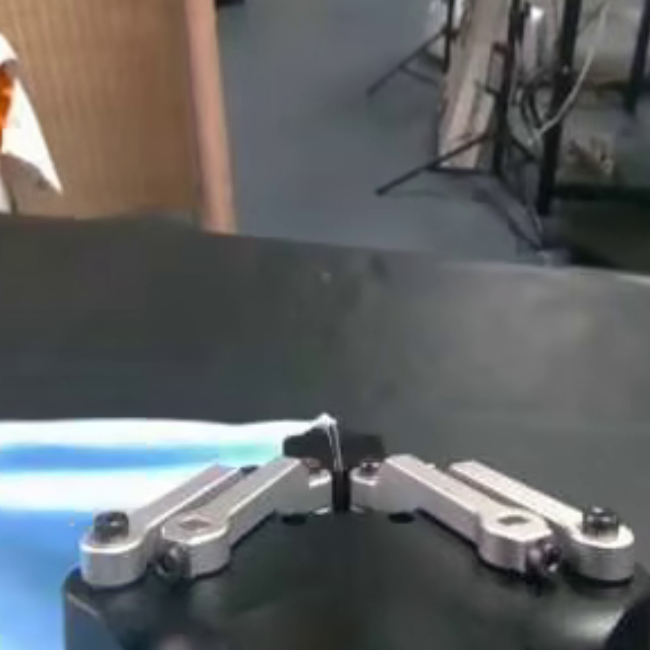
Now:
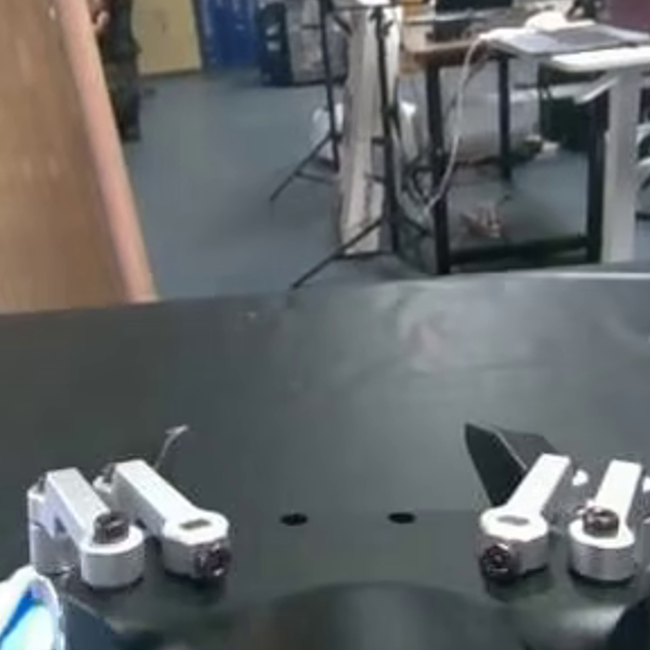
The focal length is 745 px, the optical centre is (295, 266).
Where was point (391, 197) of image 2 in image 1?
[501, 112]
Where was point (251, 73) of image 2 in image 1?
out of view
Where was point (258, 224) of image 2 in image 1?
[351, 117]
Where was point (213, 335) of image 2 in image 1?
[274, 296]
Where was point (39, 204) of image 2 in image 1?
[125, 64]
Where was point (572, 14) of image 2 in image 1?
out of view
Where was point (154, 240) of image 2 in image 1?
[241, 116]
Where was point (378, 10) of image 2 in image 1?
out of view
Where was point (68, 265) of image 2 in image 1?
[147, 133]
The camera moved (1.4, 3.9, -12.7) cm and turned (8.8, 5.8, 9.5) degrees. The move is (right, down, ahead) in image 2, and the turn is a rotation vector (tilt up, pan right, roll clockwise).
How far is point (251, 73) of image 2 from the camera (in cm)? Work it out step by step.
Match in image 1: out of view, so can't triangulate
Estimated depth ≈ 684.6 cm
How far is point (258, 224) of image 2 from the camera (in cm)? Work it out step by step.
Match in image 1: (351, 117)
Lens distortion: small
With the camera's turn undone = (351, 117) rotated by (-8.8, -5.8, -9.5) degrees = (260, 232)
Disparity in y = 232 - 224 = 8 px, too small to triangulate
Estimated depth ≈ 324.4 cm
